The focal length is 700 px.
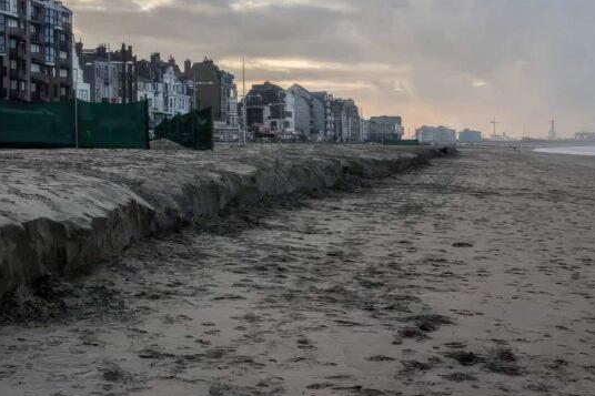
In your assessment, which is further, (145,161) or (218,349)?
(145,161)

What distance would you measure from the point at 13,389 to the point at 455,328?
2.96 meters

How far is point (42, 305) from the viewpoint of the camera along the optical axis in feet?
17.1

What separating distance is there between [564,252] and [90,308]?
19.8 feet

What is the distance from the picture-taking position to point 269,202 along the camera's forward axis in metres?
12.8

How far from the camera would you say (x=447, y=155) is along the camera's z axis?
6407 centimetres

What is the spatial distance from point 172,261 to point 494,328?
3.44m

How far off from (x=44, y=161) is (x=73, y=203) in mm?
4533

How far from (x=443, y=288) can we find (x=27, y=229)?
3628mm

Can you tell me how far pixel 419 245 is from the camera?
9.03 metres

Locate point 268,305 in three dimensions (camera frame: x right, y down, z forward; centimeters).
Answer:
(-24, 87, 572)

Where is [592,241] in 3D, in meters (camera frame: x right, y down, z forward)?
(4.22, 0.62, 9.90)

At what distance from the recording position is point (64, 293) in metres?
5.53

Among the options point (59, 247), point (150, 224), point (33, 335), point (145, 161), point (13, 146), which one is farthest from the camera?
point (13, 146)

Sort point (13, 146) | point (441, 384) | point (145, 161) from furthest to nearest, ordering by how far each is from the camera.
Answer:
point (13, 146), point (145, 161), point (441, 384)

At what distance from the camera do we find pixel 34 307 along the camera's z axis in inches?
202

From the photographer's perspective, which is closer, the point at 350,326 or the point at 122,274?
the point at 350,326

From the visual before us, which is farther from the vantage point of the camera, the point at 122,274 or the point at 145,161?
the point at 145,161

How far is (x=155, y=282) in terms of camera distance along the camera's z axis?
6326mm

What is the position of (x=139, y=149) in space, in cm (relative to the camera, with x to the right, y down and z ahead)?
(-429, -134, 1904)

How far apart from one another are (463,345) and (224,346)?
158cm

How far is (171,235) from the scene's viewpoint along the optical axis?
835 centimetres

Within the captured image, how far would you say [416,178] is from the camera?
2536 centimetres
